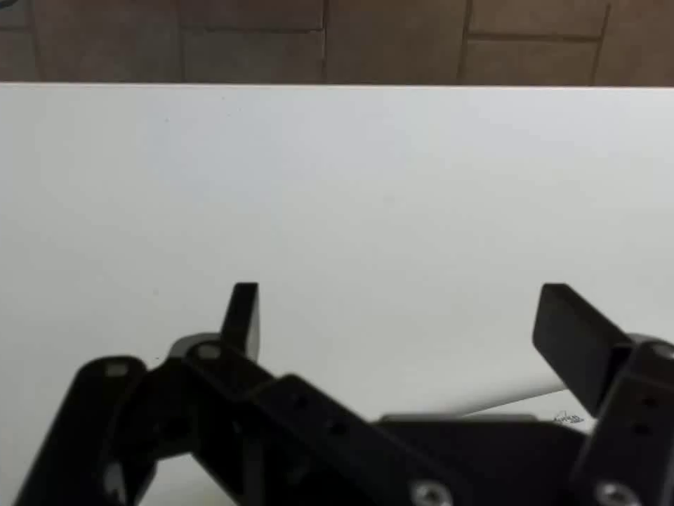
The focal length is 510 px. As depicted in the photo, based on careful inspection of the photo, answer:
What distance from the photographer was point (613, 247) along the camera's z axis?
0.539 m

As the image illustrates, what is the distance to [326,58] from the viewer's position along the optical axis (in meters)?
1.244

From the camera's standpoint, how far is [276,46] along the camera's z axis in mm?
1214

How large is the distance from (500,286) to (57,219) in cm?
44.4

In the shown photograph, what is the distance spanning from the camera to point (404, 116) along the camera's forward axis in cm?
46.7

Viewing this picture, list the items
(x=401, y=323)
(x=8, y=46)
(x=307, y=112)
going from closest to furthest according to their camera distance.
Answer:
(x=307, y=112), (x=401, y=323), (x=8, y=46)

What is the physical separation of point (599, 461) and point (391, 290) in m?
0.457

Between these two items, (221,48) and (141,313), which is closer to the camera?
(141,313)

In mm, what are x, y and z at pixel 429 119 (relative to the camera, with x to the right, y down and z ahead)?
(82, -120, 470)

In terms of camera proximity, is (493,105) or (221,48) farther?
(221,48)

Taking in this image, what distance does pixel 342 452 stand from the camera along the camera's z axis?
0.081 m

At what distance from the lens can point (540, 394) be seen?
0.608 metres

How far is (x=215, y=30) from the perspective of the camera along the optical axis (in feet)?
3.878

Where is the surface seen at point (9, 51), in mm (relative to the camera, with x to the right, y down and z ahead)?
(-762, -469, 1146)

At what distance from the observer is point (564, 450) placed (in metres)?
0.093

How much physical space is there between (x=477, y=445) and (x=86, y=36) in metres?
1.333

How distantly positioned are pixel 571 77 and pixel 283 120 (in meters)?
1.127

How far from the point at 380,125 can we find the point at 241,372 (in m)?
0.389

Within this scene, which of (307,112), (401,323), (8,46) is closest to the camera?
(307,112)

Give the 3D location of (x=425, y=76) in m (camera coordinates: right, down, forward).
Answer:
(0.216, -0.434, 1.291)

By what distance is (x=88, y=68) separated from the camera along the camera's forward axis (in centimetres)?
118.1

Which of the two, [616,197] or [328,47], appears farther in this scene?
[328,47]

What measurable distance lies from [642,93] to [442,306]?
262mm
